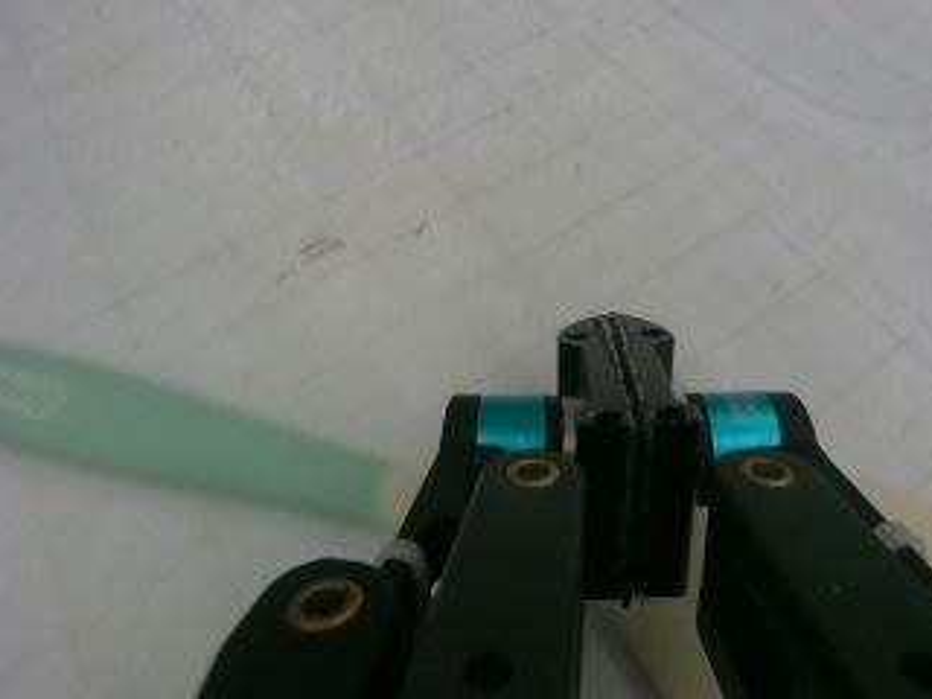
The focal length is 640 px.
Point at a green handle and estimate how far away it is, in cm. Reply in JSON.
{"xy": [147, 429], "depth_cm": 11.4}
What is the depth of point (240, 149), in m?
0.149
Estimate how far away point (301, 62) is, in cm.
16.4
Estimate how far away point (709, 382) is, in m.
0.113
